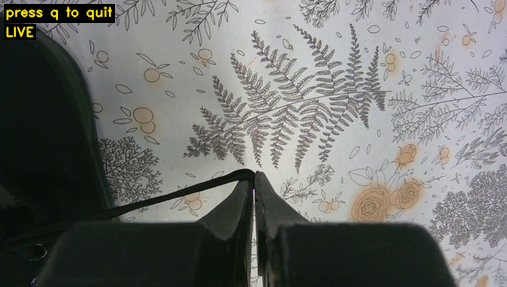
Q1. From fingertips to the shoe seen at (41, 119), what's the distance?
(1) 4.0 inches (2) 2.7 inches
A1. 1

